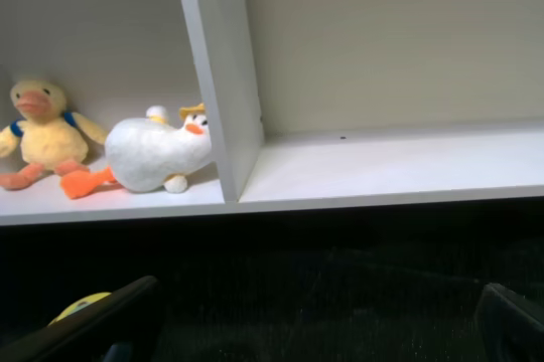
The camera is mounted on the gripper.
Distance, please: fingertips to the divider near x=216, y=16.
277 mm

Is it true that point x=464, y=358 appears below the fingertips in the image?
yes

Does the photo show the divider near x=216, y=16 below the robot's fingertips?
no

